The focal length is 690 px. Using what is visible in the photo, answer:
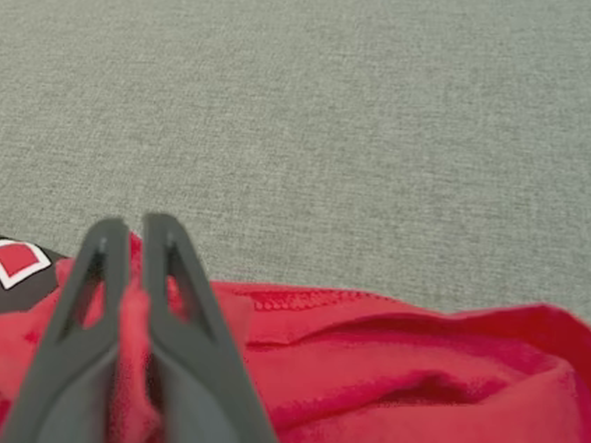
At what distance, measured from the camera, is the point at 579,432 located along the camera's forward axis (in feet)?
0.600

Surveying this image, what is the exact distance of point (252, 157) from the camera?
270 mm

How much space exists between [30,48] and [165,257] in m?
0.282

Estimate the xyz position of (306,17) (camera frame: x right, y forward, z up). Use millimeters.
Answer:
(6, 353, 102)

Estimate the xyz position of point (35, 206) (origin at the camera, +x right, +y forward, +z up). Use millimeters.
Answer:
(-98, 251, 5)

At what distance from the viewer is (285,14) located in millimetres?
357

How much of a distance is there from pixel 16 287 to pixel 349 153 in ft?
0.441

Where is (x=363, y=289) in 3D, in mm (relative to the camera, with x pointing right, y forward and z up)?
(20, 229, -21)

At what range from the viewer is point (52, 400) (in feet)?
0.228

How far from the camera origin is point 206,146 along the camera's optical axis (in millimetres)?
274

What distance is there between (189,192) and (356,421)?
116 mm

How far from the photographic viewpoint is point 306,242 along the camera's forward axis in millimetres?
241

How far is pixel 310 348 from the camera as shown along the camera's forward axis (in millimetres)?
189

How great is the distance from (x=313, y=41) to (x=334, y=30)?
15 mm

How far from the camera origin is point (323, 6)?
36.7 cm

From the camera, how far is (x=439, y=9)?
358 mm
